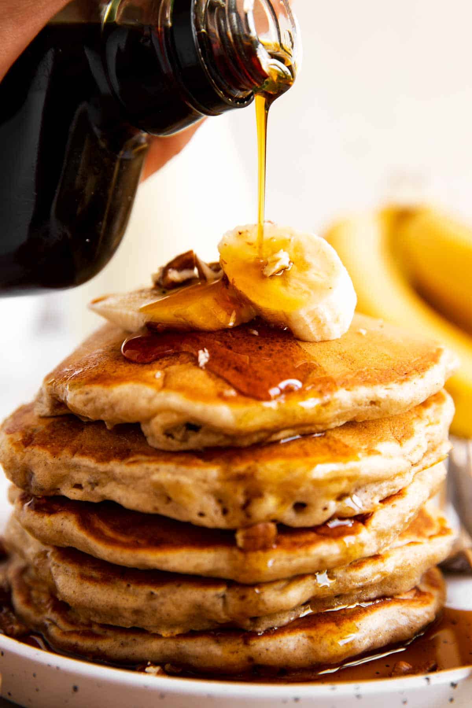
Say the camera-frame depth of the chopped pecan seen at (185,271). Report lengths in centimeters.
I'd estimate 27.3 cm.
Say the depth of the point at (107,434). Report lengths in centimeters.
I'd estimate 24.9 cm.
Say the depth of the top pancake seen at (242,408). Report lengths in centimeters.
I'd estimate 22.4 cm.
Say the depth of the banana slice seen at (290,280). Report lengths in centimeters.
I'd estimate 25.2 cm.
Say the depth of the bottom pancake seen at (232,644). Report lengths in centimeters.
I'd estimate 23.8 cm.
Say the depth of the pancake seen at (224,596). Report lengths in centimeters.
I'd estimate 23.5 cm.
